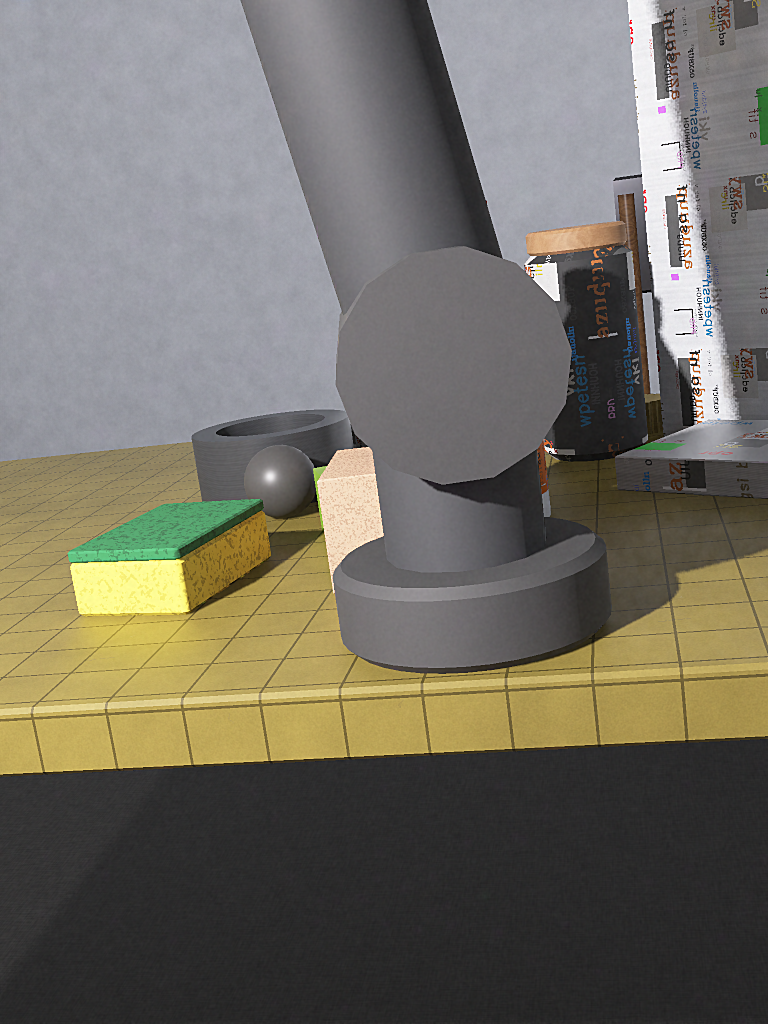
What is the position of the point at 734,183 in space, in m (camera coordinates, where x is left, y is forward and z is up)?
(-0.220, 0.787, 0.206)

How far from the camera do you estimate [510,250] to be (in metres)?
3.47

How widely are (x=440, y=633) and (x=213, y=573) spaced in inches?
7.47

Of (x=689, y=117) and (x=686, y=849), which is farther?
(x=686, y=849)

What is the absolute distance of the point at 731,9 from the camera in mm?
760

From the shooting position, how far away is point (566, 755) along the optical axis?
1.92 metres

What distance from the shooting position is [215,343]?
375.6 centimetres

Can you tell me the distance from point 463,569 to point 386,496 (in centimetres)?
4.4

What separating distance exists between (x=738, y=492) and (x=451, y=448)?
28.0 cm

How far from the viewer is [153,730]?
50.3 cm

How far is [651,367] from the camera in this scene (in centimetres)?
345.3

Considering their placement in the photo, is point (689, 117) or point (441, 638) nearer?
point (441, 638)

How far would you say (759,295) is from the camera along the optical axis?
0.79 metres

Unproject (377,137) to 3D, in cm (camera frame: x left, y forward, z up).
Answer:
(0.2, 45.9, 13.7)

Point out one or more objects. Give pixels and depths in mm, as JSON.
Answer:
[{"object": "sponge", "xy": [169, 558], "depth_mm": 605}, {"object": "ball", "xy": [280, 480], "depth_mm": 768}]

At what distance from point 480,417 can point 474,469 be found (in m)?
0.02

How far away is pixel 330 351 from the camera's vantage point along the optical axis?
144.58 inches

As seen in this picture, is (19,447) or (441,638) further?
(19,447)
